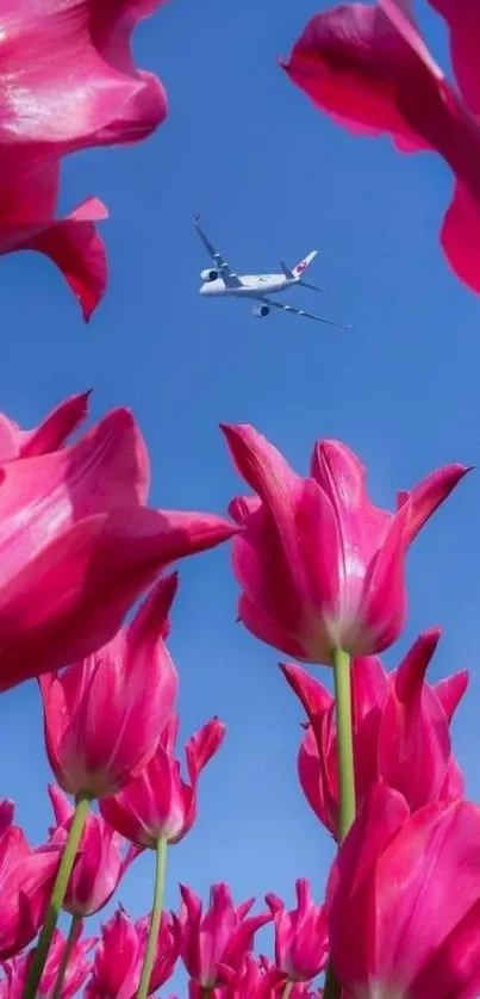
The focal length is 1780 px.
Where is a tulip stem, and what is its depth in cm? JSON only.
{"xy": [344, 742], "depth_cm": 54.3}
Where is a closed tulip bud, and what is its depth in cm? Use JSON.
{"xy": [113, 703], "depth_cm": 64.5}
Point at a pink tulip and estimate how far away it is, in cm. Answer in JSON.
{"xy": [323, 550], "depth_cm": 58.5}
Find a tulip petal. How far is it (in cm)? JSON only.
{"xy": [73, 250], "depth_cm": 40.7}
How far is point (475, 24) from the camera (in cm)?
35.9
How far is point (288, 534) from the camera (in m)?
0.578
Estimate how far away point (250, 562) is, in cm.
58.1
